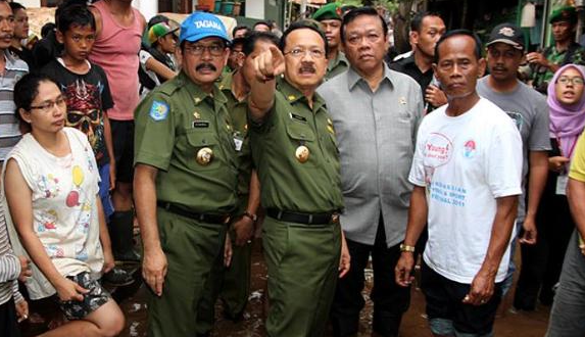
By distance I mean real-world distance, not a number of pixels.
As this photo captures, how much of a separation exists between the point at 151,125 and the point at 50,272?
2.75 feet

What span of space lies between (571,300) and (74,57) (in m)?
3.16

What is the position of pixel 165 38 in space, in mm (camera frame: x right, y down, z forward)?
(-1343, -1381, 5839)

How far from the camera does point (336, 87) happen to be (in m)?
3.46

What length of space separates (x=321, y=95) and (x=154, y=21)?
3.49 metres

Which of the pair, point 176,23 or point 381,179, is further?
point 176,23

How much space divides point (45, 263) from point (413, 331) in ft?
8.29

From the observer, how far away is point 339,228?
311 cm

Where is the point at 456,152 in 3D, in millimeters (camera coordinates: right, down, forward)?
(781, -75, 2647)

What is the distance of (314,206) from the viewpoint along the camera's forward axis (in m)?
2.91

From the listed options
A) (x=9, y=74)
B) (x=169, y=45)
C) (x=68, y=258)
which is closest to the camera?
(x=68, y=258)

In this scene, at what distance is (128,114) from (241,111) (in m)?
0.90

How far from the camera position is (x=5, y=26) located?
3365 mm

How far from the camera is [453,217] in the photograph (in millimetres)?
2670

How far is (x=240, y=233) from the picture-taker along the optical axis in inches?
140

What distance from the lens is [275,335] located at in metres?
2.84

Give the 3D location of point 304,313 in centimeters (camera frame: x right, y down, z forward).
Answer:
(6, 75, 287)

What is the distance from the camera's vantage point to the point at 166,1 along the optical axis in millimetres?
9721

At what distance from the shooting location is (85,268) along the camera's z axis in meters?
2.75

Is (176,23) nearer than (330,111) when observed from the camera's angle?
No

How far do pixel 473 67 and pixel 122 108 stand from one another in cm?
258

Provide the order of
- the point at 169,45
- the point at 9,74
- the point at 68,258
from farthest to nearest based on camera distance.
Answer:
1. the point at 169,45
2. the point at 9,74
3. the point at 68,258

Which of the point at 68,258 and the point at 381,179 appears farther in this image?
the point at 381,179
